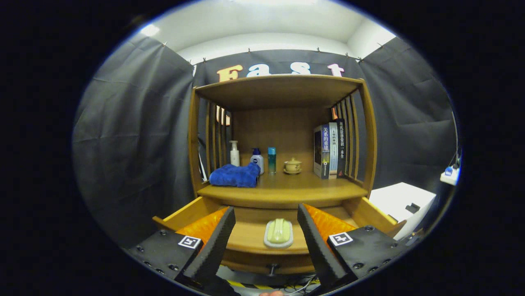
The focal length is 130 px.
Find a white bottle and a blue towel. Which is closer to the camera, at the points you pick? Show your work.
White bottle: pixel (234, 153), depth ~ 67.6 cm
Blue towel: pixel (230, 175), depth ~ 45.9 cm
Compare the depths: 45.9 < 67.6
Answer: blue towel
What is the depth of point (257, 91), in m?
0.457
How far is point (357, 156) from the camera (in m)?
0.407
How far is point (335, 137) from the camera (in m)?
0.494
